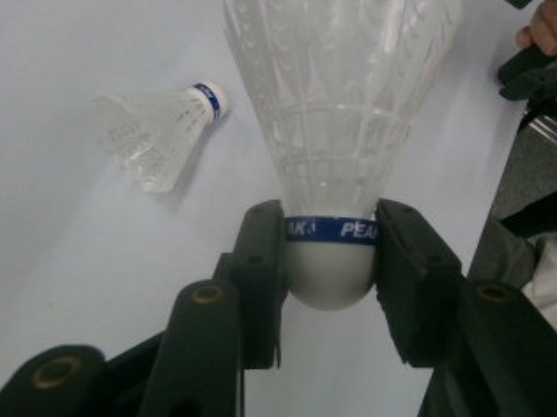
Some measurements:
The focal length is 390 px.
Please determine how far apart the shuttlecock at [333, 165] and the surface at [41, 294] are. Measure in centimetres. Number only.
20.6
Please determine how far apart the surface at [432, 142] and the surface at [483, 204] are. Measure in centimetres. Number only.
6.8
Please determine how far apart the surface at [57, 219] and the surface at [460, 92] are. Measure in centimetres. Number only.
32.7
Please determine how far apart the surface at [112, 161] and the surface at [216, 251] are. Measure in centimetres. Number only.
8.6
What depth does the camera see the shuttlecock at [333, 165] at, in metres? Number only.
0.081
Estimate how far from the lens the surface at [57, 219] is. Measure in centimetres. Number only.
22.8
